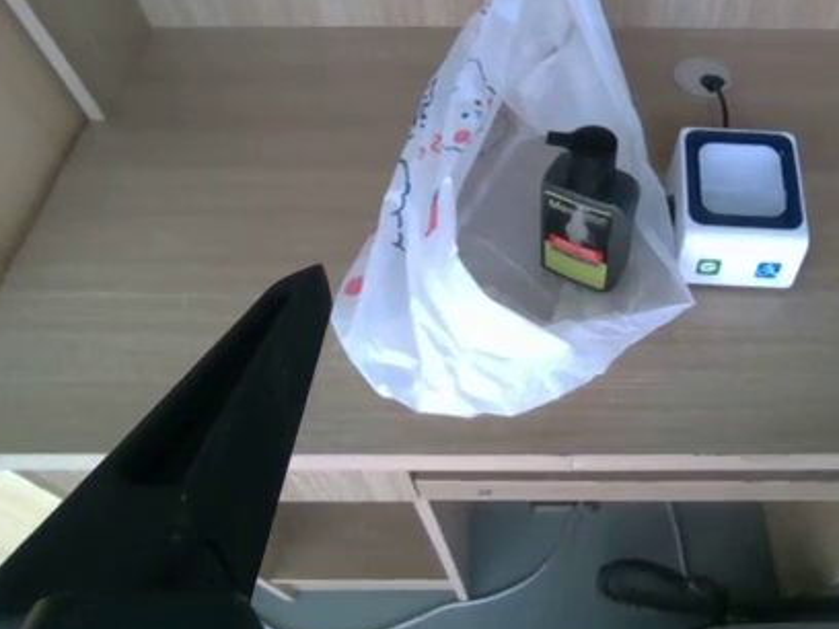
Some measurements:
camera frame is x right, y down, z forward. where is the bottle, in millimeters?
(47, -82, 452)
